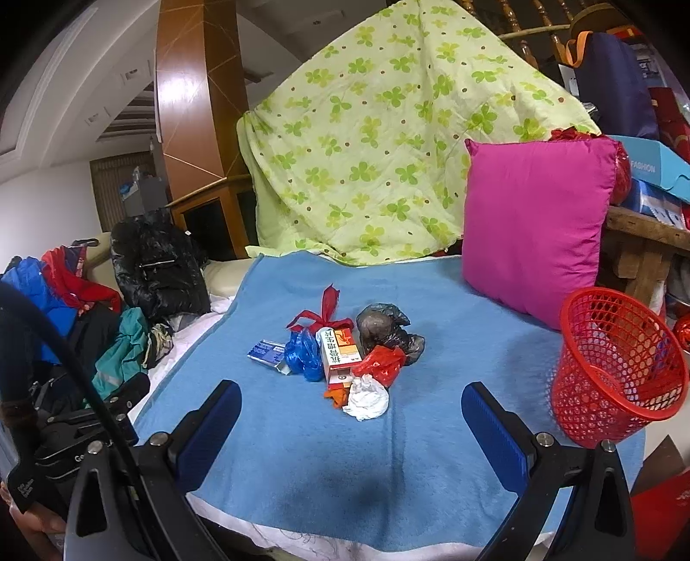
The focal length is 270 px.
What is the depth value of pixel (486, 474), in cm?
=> about 23.8 centimeters
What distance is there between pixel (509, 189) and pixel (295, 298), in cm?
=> about 64.1 centimeters
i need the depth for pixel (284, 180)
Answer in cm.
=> about 109.1 centimeters
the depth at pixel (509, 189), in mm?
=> about 424 millimeters
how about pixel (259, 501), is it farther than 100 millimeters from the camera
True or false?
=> true
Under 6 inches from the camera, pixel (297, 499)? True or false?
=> false
